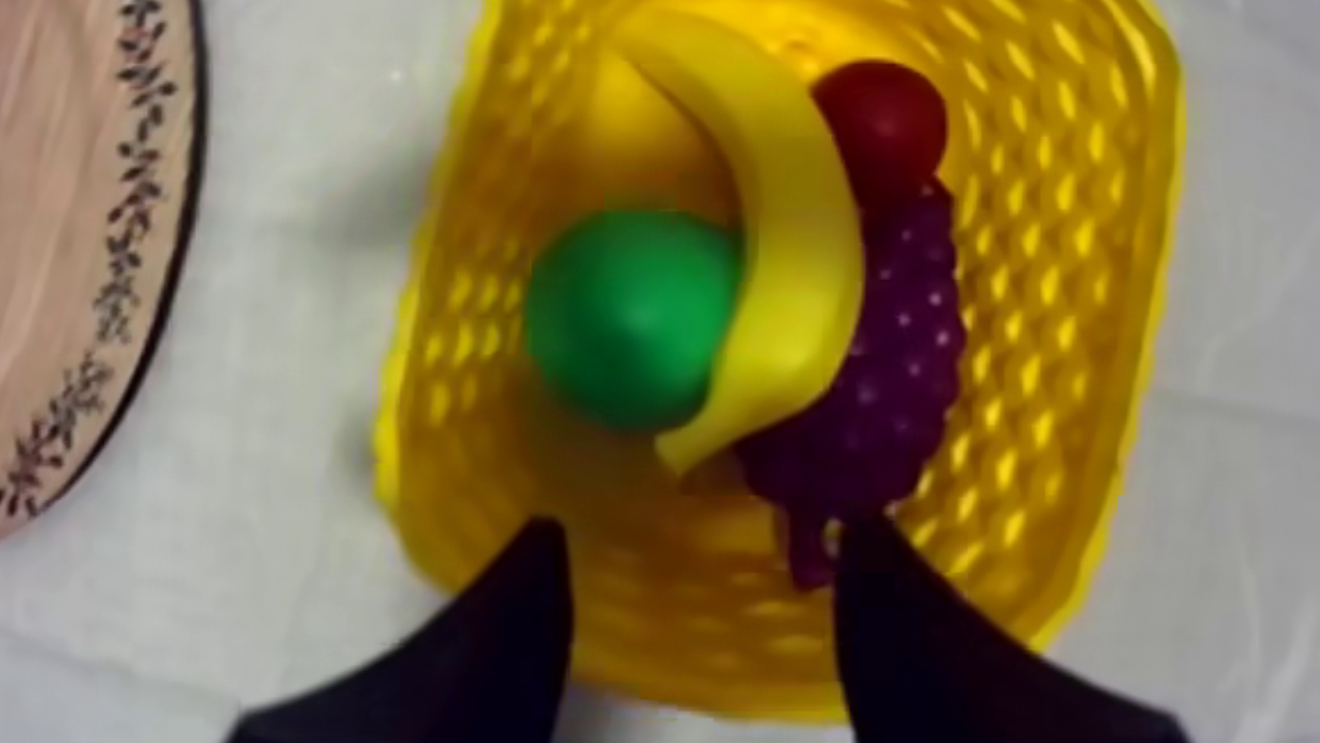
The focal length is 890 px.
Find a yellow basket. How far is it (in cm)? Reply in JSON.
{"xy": [1096, 260], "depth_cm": 23.6}
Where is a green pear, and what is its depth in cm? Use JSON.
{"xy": [619, 323], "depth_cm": 22.2}
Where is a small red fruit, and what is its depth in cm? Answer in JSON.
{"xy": [882, 121], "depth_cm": 25.2}
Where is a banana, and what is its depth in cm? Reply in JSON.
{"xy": [773, 214], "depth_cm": 22.6}
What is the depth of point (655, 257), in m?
0.223
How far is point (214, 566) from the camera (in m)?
0.261
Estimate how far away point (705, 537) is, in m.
0.266
